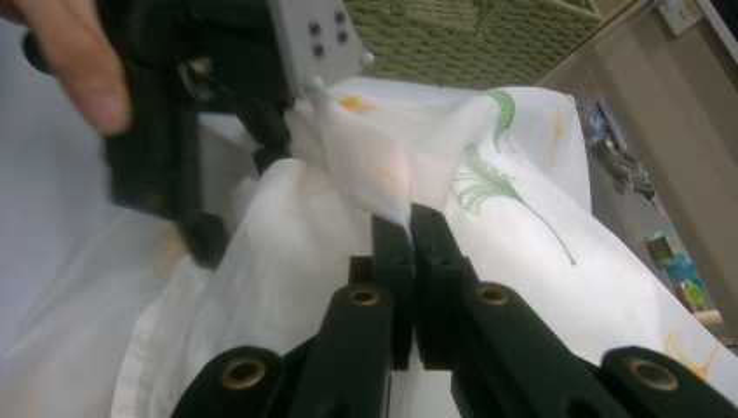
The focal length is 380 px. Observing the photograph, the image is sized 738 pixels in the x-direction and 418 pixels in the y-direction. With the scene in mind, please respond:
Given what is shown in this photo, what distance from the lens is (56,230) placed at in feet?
0.65

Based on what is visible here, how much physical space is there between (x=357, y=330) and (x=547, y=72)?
443mm

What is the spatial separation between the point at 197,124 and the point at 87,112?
0.04 metres

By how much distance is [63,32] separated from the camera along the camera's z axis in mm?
120

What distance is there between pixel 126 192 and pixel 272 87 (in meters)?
0.08

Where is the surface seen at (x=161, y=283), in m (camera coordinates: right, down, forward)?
(-0.116, 0.042, 0.210)

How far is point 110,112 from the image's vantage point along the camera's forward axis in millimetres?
135

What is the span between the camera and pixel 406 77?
366 mm

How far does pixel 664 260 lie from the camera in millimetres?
1448

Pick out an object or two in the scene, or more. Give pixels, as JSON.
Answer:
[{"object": "cloth", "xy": [366, 164]}]

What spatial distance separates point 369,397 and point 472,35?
0.35m

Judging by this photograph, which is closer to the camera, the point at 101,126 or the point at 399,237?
the point at 399,237

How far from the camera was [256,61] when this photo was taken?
135mm

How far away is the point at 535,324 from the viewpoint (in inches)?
2.44

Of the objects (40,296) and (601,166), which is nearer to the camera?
(40,296)

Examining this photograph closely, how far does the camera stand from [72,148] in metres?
0.21

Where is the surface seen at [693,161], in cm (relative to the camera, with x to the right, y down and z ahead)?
(92.1, -13.5, 106.2)

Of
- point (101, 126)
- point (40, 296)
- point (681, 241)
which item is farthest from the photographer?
point (681, 241)
